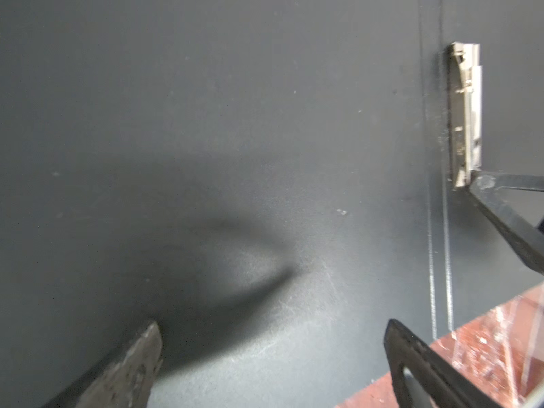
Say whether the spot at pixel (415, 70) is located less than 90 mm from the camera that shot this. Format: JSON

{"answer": false}

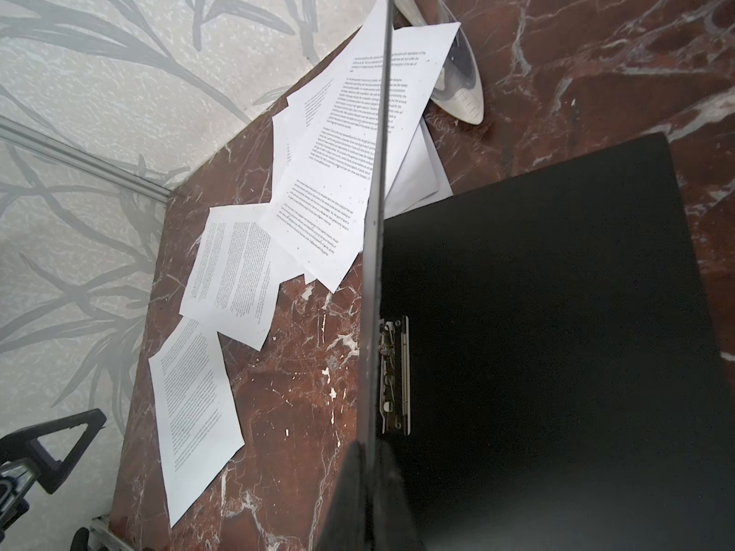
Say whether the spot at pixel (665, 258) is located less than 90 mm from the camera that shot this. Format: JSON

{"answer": false}

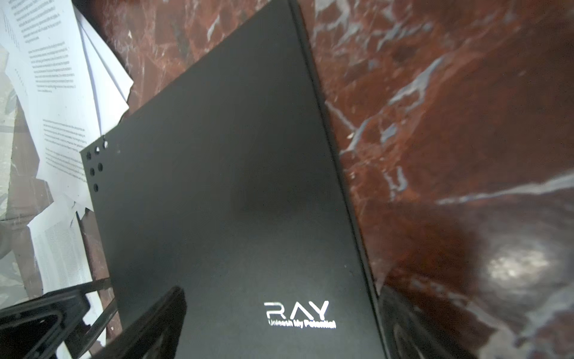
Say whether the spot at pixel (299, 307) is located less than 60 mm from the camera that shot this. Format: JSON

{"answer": false}

